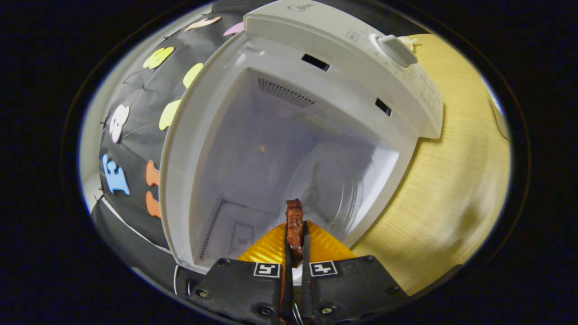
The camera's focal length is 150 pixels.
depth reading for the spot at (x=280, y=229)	11.7 cm
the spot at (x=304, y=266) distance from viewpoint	6.5 cm
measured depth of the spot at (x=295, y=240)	9.7 cm
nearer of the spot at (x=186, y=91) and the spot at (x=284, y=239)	the spot at (x=186, y=91)
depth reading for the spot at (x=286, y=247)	8.9 cm
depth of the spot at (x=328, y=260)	7.2 cm
